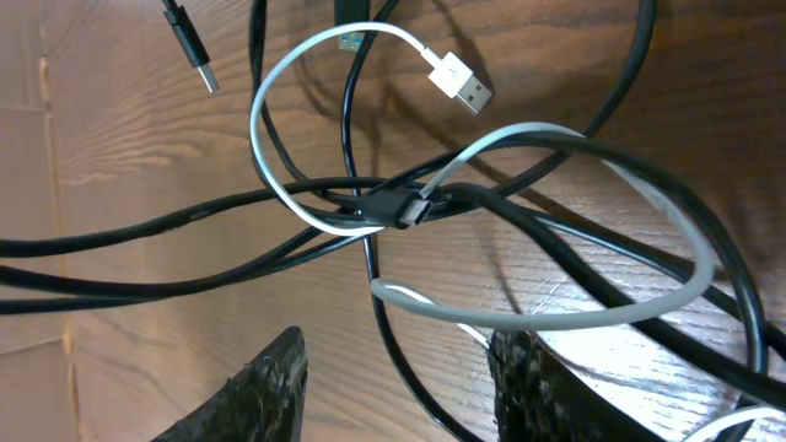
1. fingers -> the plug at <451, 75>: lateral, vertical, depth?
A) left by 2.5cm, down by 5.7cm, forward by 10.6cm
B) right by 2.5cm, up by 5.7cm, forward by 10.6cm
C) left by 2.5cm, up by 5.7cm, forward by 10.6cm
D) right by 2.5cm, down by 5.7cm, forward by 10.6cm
B)
